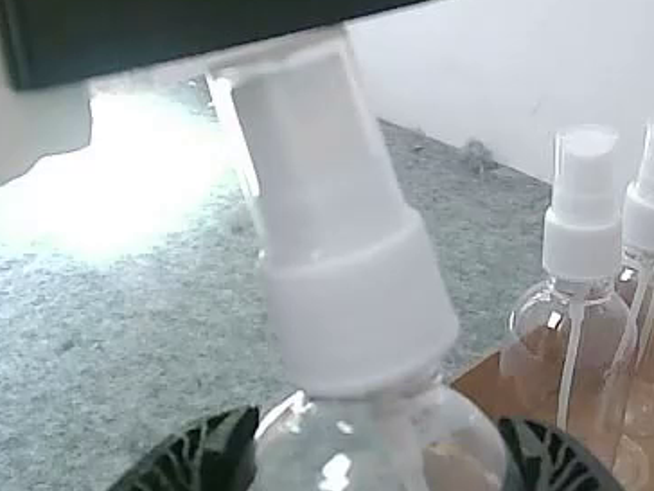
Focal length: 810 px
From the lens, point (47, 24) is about 8.2 cm away.
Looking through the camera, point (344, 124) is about 9.6 cm away.
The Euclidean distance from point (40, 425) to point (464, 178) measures 33.3 cm.
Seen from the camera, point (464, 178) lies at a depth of 56.4 cm.
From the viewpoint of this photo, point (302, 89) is 9.8 cm away.
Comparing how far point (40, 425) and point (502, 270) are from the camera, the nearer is point (40, 425).
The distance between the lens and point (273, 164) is 9.7 cm.
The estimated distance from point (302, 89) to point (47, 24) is 2.9 cm.
